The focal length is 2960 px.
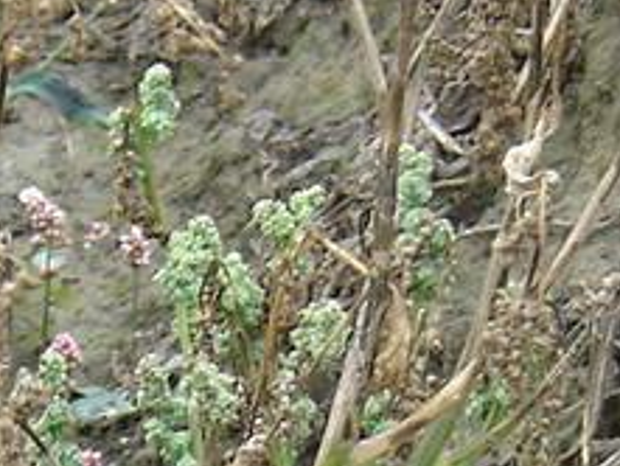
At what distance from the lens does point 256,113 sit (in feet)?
13.2

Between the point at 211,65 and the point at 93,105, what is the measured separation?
182 mm

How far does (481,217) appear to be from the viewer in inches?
143

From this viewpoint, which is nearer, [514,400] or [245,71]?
[514,400]

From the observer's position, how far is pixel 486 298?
276cm

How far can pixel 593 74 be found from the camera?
12.0 feet

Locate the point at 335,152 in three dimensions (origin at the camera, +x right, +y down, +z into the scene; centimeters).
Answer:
(3, -10, 388)

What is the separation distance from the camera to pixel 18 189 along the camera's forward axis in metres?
4.08

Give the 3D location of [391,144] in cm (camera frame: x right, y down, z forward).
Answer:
(7, -8, 268)

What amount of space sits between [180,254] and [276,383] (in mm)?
152

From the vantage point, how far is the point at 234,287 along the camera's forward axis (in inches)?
111

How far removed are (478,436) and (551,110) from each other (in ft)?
1.03

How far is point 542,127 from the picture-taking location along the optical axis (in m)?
2.75

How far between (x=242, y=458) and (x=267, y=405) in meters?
0.18

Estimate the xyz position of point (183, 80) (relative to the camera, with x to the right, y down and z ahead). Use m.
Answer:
(-0.18, -0.22, 4.21)

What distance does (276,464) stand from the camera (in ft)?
9.08

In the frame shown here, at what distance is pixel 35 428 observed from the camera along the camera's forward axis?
9.01 feet

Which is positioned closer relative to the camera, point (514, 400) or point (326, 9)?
point (514, 400)

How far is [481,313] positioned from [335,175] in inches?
42.6

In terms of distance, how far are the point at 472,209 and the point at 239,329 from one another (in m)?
0.81
